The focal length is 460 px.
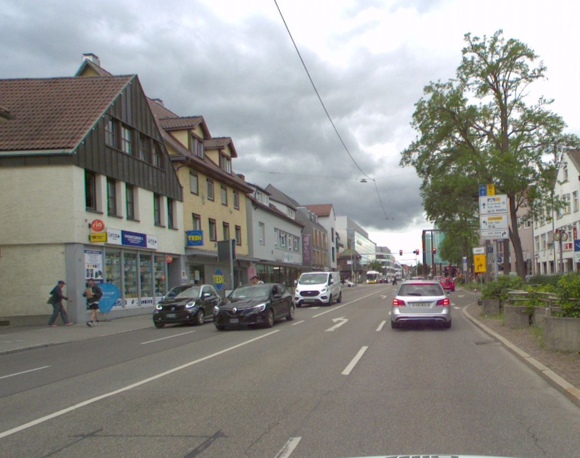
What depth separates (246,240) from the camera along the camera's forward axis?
3975 centimetres

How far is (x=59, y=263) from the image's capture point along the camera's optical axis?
70.3 ft

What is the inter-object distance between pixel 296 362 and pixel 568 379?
188 inches

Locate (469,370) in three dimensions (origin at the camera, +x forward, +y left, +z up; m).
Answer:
(6.77, -2.85, -2.22)

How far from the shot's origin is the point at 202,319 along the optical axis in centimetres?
1868

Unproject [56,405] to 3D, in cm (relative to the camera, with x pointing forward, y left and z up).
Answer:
(645, 273, -217)

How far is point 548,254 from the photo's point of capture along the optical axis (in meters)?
55.5

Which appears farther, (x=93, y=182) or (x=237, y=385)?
(x=93, y=182)

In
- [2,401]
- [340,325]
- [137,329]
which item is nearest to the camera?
[2,401]

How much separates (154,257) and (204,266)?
508 centimetres

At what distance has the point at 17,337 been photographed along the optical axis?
1707cm

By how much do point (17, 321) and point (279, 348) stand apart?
15.4 m

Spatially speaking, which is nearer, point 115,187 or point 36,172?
point 36,172

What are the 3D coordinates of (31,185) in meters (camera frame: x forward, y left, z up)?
(22.00, 9.63, 1.54)

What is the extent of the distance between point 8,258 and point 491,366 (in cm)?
2043

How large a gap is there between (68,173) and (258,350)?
1451 cm

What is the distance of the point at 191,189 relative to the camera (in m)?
31.8

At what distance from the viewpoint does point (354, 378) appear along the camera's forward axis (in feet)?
22.6

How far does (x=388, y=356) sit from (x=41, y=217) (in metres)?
17.4

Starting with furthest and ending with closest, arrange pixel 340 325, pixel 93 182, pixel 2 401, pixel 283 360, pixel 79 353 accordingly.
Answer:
pixel 93 182, pixel 340 325, pixel 79 353, pixel 283 360, pixel 2 401

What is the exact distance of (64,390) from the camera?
7490 millimetres

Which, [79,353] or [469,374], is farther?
[79,353]

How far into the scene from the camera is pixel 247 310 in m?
15.4
